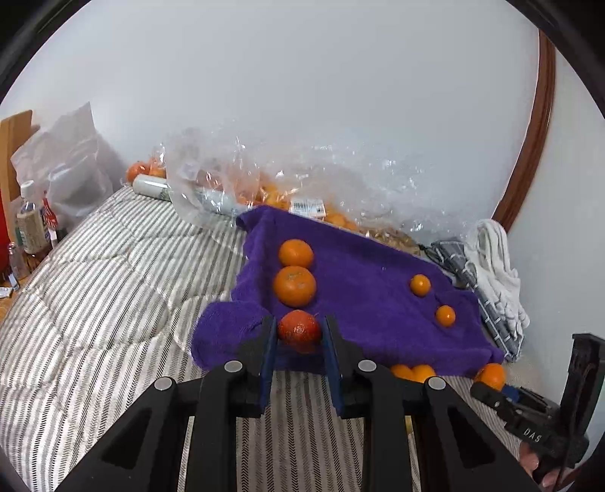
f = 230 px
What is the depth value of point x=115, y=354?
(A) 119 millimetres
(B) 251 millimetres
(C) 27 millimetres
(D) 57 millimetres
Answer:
(A) 119 millimetres
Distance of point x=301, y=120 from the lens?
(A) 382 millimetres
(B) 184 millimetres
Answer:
(A) 382 millimetres
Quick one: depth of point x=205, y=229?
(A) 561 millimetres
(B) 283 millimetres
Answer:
(B) 283 millimetres
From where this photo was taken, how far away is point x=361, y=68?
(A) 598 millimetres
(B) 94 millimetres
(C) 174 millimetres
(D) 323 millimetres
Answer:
(D) 323 millimetres
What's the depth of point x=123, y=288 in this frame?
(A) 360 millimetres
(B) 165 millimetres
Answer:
(B) 165 millimetres
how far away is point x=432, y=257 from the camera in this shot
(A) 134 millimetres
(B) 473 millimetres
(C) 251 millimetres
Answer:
(B) 473 millimetres
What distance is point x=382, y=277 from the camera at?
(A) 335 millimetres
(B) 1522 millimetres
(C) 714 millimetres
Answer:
(A) 335 millimetres
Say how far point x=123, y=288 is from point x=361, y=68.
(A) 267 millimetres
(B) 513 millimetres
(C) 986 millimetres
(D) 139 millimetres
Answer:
(B) 513 millimetres
